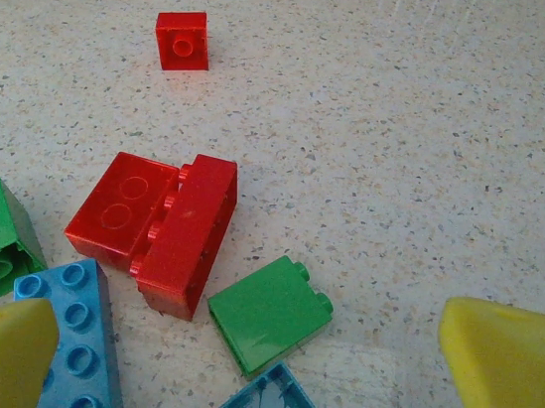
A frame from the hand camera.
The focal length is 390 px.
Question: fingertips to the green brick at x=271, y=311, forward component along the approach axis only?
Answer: About 4.3 centimetres along the axis.

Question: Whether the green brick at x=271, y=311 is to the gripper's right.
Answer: yes

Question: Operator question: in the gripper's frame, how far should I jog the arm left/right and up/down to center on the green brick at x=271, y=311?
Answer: The gripper should go 1.0 centimetres right and 4.2 centimetres down.

